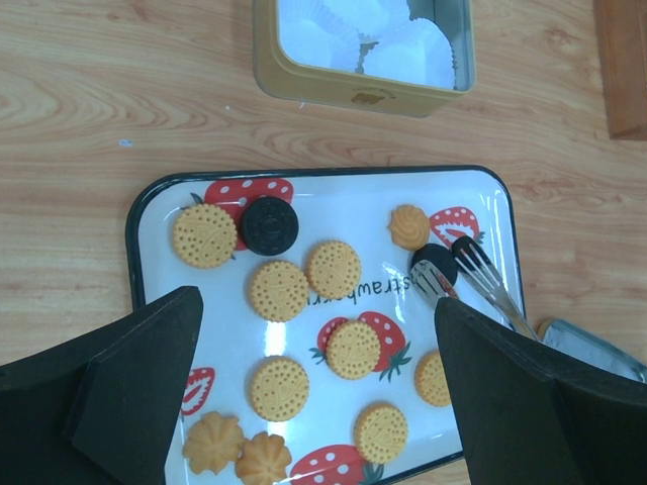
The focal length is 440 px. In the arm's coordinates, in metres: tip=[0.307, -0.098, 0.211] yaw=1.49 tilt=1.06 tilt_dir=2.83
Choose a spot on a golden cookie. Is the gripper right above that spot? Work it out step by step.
Golden cookie: at (204, 236)
Where the gripper would land: (218, 303)
Offset right in the image ≈ -0.015 m
Offset up in the image ≈ 0.048 m
Image right, in the arm's axes = (cos(yaw), sin(yaw)) = (cos(1.49), sin(1.49)) = (0.081, 0.997)
Image up, in the arm's axes = (-sin(yaw), cos(yaw)) = (-0.997, 0.081)
Move = offset right × image right + offset up × image up = -0.015 × (0.081, 0.997) + 0.048 × (-0.997, 0.081) = (-0.049, -0.011) m
New position = tip + move = (0.307, -0.098) + (-0.049, -0.011) = (0.258, -0.109) m
Distance to move = √((-0.049)² + (-0.011)²) = 0.050 m
Lined up (within 0.02 m)? 0.050 ≥ 0.02, so no
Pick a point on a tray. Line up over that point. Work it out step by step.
Tray: at (344, 199)
Where the gripper would land: (218, 303)
Offset right in the image ≈ 0.102 m
Offset up in the image ≈ 0.092 m
Image right, in the arm's axes = (cos(yaw), sin(yaw)) = (cos(1.49), sin(1.49)) = (0.081, 0.997)
Image up, in the arm's axes = (-sin(yaw), cos(yaw)) = (-0.997, 0.081)
Move = offset right × image right + offset up × image up = 0.102 × (0.081, 0.997) + 0.092 × (-0.997, 0.081) = (-0.083, 0.109) m
New position = tip + move = (0.307, -0.098) + (-0.083, 0.109) = (0.224, 0.011) m
Distance to move = √((-0.083)² + 0.109²) = 0.137 m
Lined up to begin with (within 0.02 m)? 0.137 ≥ 0.02, so no
